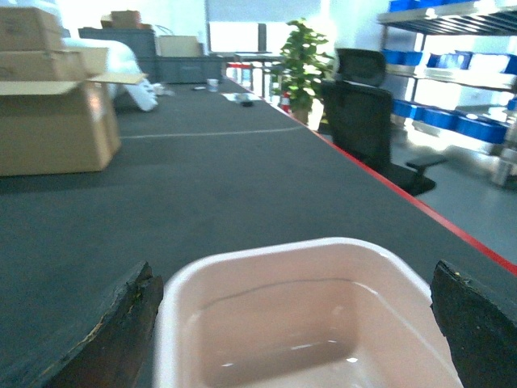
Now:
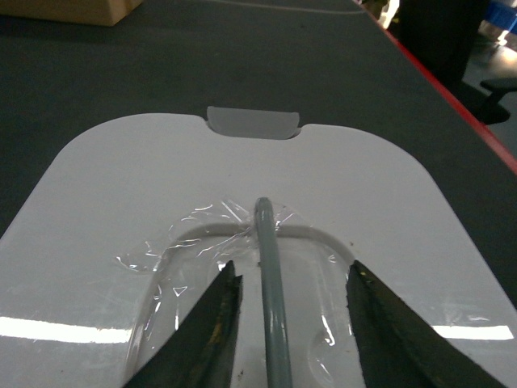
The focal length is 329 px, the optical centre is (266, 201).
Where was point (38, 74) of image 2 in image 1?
[48, 224]
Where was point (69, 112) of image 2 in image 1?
[88, 253]
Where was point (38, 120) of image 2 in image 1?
[62, 264]
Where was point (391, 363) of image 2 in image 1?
on the gripper
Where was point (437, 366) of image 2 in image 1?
on the gripper
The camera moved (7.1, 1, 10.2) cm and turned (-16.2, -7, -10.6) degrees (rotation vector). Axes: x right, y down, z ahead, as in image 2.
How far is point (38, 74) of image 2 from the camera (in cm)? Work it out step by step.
Match in image 1: (48, 224)
Lens distortion: small
Corrected for the turn = (48, 224) rotated by (16.2, 7, 10.6) degrees = (103, 96)
Shift in x = 103 - 38 = 65 px
Pixels from centre = 103 - 266 = -163 px
Depth = (focal length × move right - pixels from centre × move ahead) / shift = (329 × 7.1 - (-163) × 10.2) / 65 = (2335.9 - (-1662.6)) / 65 = 3998.5 / 65 = 61.5 cm
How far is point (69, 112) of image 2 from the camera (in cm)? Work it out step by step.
Match in image 1: (88, 253)
Lens distortion: small
Corrected for the turn = (88, 253) rotated by (16.2, 7, 10.6) degrees = (138, 131)
Shift in x = 138 - 69 = 69 px
Pixels from centre = 138 - 266 = -128 px
Depth = (focal length × move right - pixels from centre × move ahead) / shift = (329 × 7.1 - (-128) × 10.2) / 69 = (2335.9 - (-1305.6)) / 69 = 3641.5 / 69 = 52.8 cm
